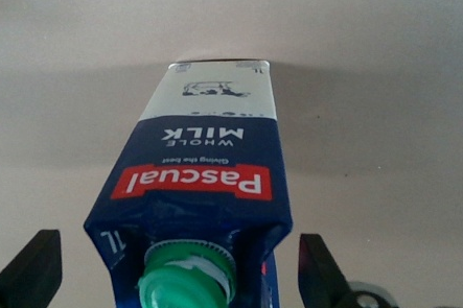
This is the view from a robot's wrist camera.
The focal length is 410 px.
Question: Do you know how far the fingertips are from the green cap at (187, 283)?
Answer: It's 4.6 cm.

